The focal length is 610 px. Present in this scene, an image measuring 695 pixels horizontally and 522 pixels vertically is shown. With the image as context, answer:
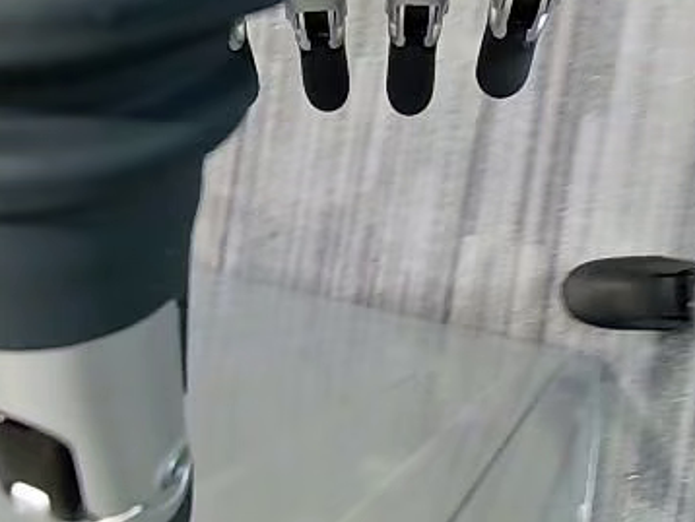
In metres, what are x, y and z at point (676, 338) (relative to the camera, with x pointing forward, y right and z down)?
(0.571, 0.306, 0.072)

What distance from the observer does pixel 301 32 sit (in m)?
0.164

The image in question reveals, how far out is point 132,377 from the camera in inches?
2.64

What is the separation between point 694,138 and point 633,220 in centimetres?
9.0

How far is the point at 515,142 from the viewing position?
0.625m

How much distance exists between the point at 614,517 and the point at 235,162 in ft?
1.832

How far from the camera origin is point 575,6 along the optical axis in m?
0.601

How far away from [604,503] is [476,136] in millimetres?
383

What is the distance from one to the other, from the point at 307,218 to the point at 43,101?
0.666 m

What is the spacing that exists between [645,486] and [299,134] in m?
0.510

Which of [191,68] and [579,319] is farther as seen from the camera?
[579,319]

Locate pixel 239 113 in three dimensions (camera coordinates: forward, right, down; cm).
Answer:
(6.3, -1.1, -1.5)

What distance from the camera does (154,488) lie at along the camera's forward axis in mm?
78

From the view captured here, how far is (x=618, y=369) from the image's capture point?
589mm

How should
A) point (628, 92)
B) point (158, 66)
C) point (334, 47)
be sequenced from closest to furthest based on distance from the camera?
point (158, 66) < point (334, 47) < point (628, 92)

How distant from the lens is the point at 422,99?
20.4 centimetres

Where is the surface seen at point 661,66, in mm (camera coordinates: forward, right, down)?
(572, 295, -183)

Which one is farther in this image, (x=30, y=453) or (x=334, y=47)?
(x=334, y=47)

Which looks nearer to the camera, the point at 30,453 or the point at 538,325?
the point at 30,453

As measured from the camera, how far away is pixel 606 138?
592 millimetres

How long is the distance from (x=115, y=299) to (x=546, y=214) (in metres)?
0.599

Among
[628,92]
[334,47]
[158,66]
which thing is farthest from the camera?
[628,92]

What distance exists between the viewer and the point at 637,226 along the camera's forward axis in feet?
1.910
